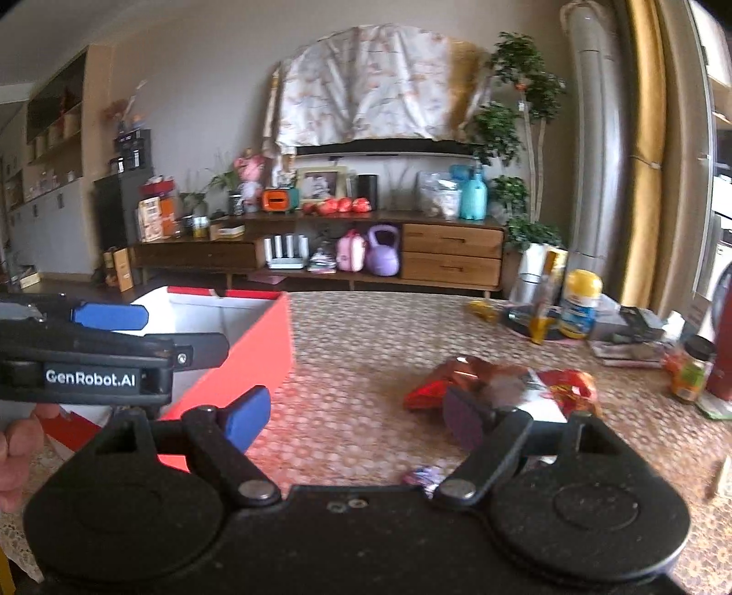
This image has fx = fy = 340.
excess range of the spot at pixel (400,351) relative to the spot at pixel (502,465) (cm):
42
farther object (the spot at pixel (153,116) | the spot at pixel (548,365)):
spot at pixel (153,116)
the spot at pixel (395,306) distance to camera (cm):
63
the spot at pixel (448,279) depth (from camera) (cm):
165
